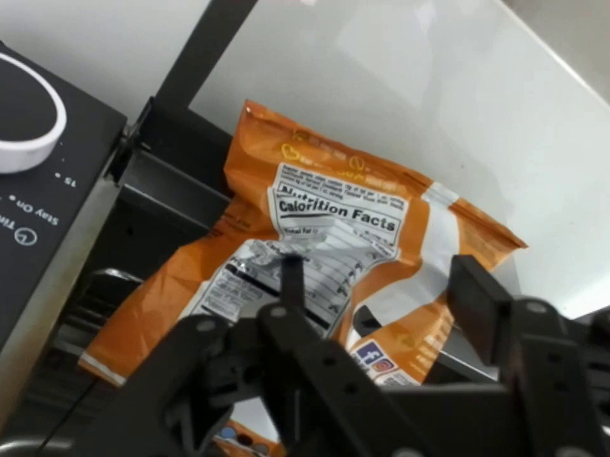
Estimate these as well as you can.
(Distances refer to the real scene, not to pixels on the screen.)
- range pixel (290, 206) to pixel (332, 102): 5 centimeters.
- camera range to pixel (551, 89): 17 centimeters.
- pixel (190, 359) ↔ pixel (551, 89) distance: 15 centimeters.
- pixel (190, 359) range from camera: 10 centimeters.
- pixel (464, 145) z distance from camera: 19 centimeters.
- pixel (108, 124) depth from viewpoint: 19 centimeters.
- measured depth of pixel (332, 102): 18 centimeters.
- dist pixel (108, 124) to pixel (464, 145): 15 centimeters.
